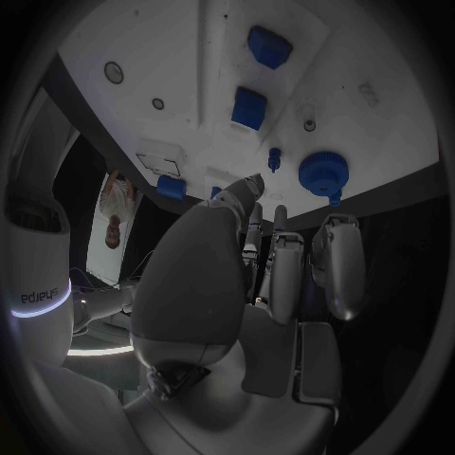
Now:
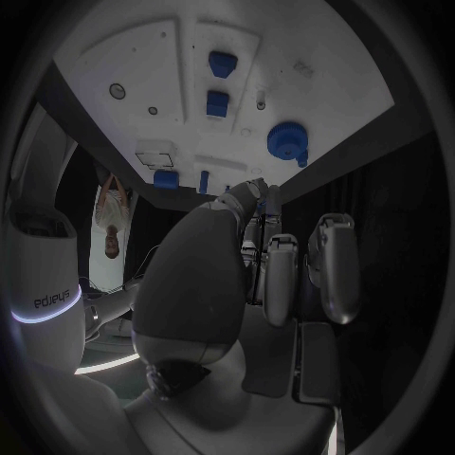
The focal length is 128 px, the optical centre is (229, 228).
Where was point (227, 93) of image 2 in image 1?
[265, 96]
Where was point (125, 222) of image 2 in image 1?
[129, 215]
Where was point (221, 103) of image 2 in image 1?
[256, 108]
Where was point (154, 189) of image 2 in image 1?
[157, 193]
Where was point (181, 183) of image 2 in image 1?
[188, 192]
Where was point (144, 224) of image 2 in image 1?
[148, 220]
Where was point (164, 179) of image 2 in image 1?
[169, 186]
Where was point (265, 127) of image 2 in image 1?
[302, 152]
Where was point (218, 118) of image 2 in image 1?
[245, 129]
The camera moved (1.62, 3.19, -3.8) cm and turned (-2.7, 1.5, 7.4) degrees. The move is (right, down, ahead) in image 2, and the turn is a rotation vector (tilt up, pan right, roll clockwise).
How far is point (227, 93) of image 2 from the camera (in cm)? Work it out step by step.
Match in image 1: (265, 96)
Lens distortion: too large to triangulate
Depth ~ 10.6 cm
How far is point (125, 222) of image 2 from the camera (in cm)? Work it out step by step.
Match in image 1: (129, 215)
Lens distortion: too large to triangulate
Depth ~ 142.4 cm
